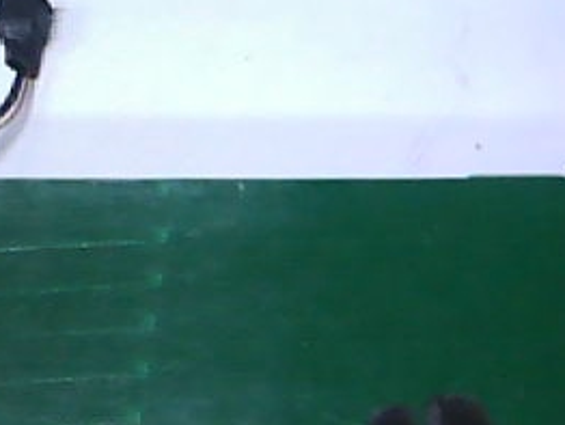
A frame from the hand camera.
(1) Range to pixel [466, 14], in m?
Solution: Its depth is about 0.460 meters.
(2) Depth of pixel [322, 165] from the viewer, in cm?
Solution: I'd say 43.3 centimeters.
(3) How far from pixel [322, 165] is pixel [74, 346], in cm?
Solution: That's roughly 14.1 centimeters.
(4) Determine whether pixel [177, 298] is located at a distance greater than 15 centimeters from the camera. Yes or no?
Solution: Yes
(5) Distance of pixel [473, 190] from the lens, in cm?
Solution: Close to 33.7 centimeters.
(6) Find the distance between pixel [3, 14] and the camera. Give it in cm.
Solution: Maybe 47.1 centimeters.
